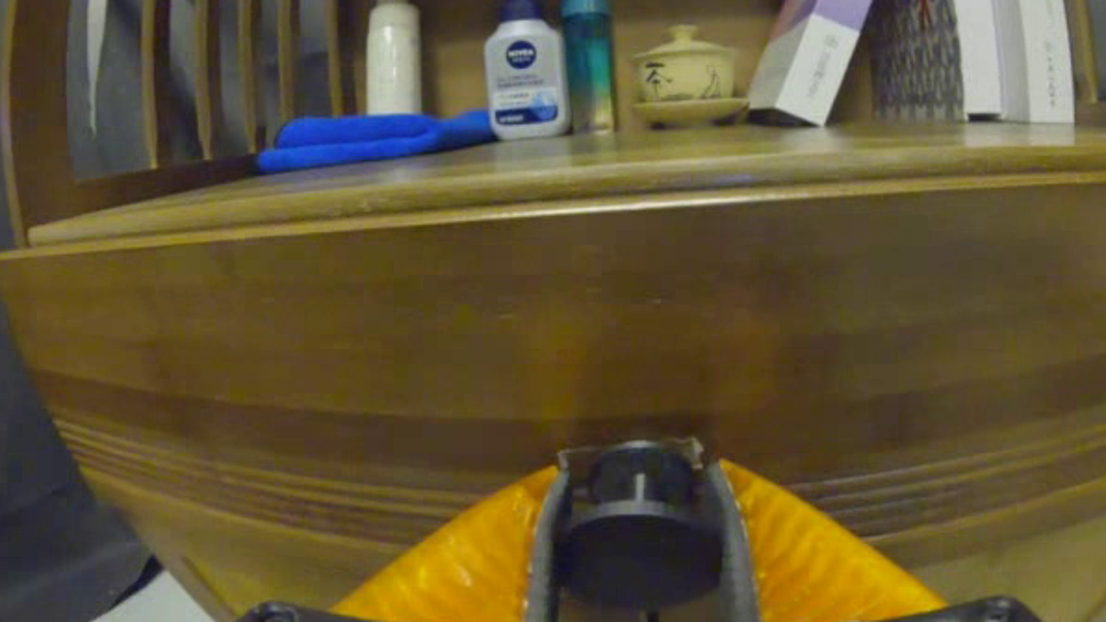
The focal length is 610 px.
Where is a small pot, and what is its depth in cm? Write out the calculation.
Position in the image: (683, 69)
Endpoints: (635, 63), (732, 63)
Apparent span = 732 - 635 = 97 px
Physical span ≈ 6.8 cm
Distance from the camera = focal length · physical span / apparent span = 610 · 6.8 / 97 = 42.8 cm
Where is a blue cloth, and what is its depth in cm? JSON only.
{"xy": [346, 140], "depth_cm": 35.5}
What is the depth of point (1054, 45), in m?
0.28
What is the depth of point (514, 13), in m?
0.43
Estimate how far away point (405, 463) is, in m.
0.14
